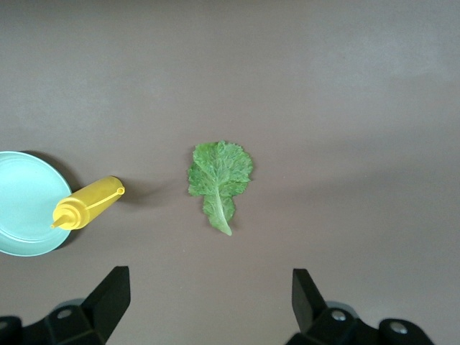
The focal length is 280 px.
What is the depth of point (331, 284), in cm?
57.5
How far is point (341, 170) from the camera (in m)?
0.523
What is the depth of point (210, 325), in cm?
58.8
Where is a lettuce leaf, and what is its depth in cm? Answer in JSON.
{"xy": [219, 179], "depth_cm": 50.1}
